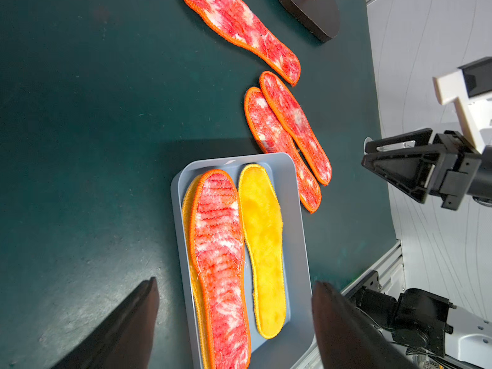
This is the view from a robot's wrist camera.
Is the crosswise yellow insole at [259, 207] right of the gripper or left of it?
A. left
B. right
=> B
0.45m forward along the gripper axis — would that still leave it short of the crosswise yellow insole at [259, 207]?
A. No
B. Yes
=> A
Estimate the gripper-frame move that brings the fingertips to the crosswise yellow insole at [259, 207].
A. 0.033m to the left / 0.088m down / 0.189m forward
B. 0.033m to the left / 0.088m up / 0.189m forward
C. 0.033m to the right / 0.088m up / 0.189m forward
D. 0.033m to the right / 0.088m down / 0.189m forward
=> D
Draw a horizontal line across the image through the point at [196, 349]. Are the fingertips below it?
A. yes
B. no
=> B
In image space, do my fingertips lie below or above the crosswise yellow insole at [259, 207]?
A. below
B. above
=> A
